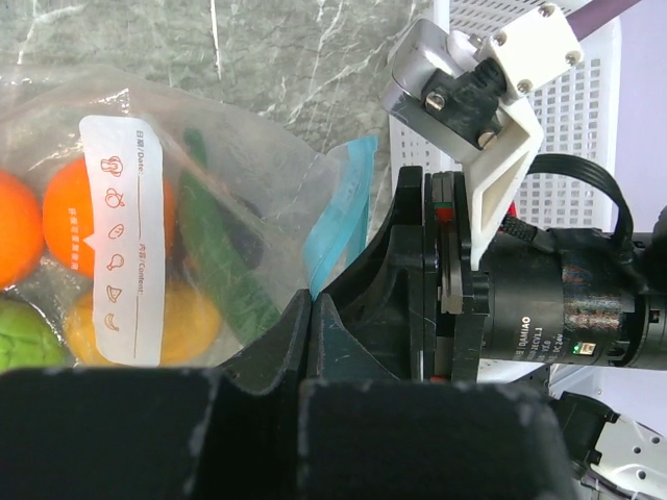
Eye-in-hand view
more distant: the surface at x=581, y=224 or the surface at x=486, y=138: The surface at x=581, y=224.
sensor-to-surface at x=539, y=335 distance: 0.155 m.
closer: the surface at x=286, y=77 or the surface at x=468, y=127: The surface at x=468, y=127.
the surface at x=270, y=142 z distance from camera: 0.335 m.
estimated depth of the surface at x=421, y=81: 0.121 m.
